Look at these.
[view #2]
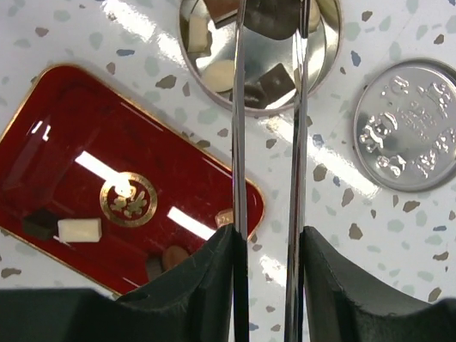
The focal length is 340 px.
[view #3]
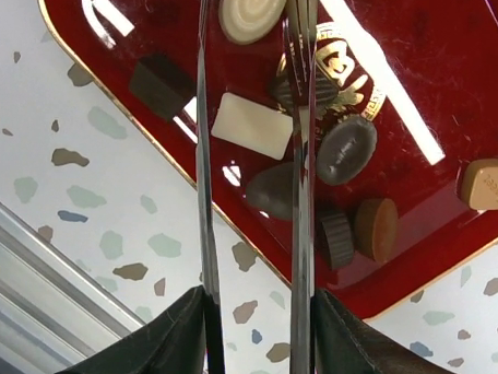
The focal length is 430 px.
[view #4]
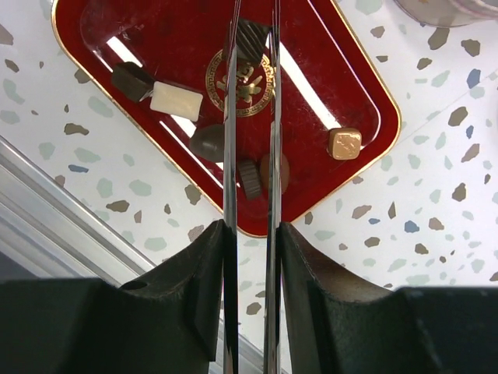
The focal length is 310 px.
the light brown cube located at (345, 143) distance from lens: 25.9 centimeters.
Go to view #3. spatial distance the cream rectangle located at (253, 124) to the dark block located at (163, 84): 4.4 centimeters.
